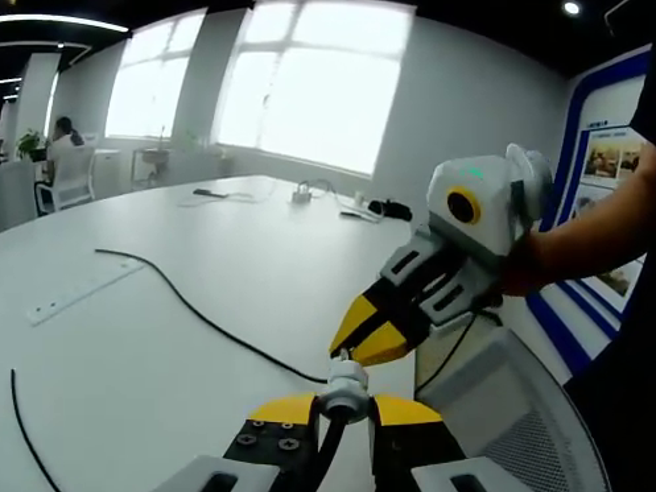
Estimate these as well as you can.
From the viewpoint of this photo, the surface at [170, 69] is 2.7 meters away.
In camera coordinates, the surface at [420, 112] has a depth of 2.1 meters.
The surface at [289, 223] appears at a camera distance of 1.0 meters.
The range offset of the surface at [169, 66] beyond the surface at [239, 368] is 2.4 meters.
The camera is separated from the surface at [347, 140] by 2.4 meters.
